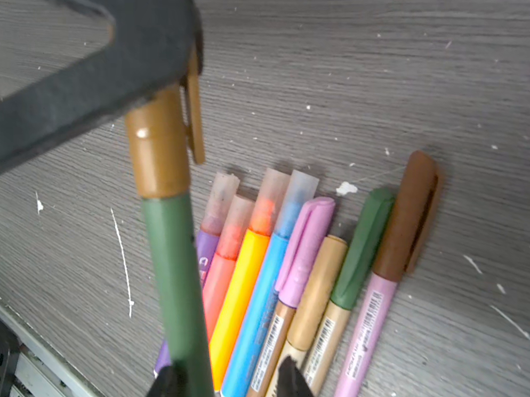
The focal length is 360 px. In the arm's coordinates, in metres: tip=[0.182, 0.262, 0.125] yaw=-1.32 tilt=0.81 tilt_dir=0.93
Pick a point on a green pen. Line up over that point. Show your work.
Green pen: pixel (179, 286)
Where the gripper would land: (229, 381)
Error right in the picture ≈ -0.003 m
Error up in the picture ≈ 0.025 m
Picture right, in the arm's axes = (cos(yaw), sin(yaw)) = (cos(-1.32), sin(-1.32)) = (0.248, -0.969)
Picture up, in the arm's axes = (-sin(yaw), cos(yaw)) = (0.969, 0.248)
Move = error right × picture right + error up × picture up = -0.003 × (0.248, -0.969) + 0.025 × (0.969, 0.248) = (0.023, 0.009) m
New position = tip + move = (0.182, 0.262) + (0.023, 0.009) = (0.205, 0.271) m
Distance to move = √(0.023² + 0.009²) = 0.025 m
Already lined up (within 0.02 m)? 0.025 ≥ 0.02, so no
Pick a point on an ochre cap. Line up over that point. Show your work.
Ochre cap: pixel (157, 143)
Where the gripper would land: (229, 381)
Error right in the picture ≈ 0.001 m
Error up in the picture ≈ 0.055 m
Picture right, in the arm's axes = (cos(yaw), sin(yaw)) = (cos(-1.32), sin(-1.32)) = (0.248, -0.969)
Picture up, in the arm's axes = (-sin(yaw), cos(yaw)) = (0.969, 0.248)
Move = error right × picture right + error up × picture up = 0.001 × (0.248, -0.969) + 0.055 × (0.969, 0.248) = (0.054, 0.013) m
New position = tip + move = (0.182, 0.262) + (0.054, 0.013) = (0.236, 0.275) m
Distance to move = √(0.054² + 0.013²) = 0.056 m
Already lined up (within 0.02 m)? 0.056 ≥ 0.02, so no
